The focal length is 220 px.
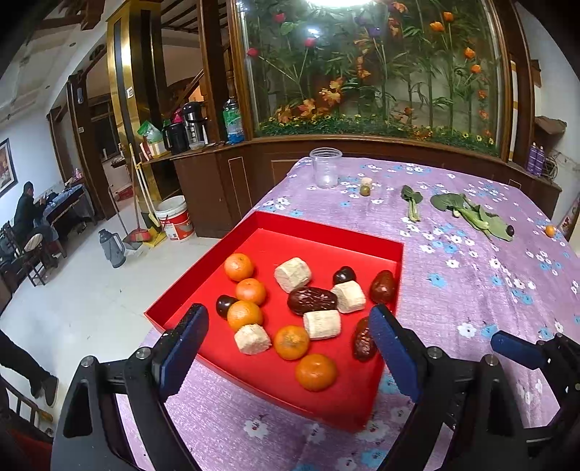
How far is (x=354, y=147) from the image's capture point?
1.219m

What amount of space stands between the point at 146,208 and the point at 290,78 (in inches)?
67.33

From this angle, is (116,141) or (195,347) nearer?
(195,347)

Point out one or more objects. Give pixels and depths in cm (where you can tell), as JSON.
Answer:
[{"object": "clear plastic cup", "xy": [325, 167]}, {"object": "small orange", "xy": [550, 230]}, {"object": "red tray", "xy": [319, 226], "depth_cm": 31.8}, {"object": "small green fruit", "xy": [364, 190], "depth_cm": 46.1}, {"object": "dark grape", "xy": [510, 230]}]

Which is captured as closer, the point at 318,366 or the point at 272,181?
the point at 318,366

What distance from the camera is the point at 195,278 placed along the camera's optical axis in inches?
10.23

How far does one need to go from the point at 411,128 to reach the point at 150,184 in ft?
7.023

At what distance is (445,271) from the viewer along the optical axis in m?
0.261

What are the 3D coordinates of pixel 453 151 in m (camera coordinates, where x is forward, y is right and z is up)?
(1.004, 1.006, 0.567)

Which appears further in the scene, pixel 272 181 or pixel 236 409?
pixel 272 181

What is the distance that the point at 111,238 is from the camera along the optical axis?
1.474 m

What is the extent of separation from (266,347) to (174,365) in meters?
0.140

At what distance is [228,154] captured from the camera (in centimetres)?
136.6

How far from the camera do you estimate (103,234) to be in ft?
4.765

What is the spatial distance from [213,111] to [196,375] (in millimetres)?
1606

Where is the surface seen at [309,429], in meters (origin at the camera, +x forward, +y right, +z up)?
(0.137, 0.017, -0.154)

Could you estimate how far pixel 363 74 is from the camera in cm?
97.8

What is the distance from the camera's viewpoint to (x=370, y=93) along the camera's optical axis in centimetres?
105.6
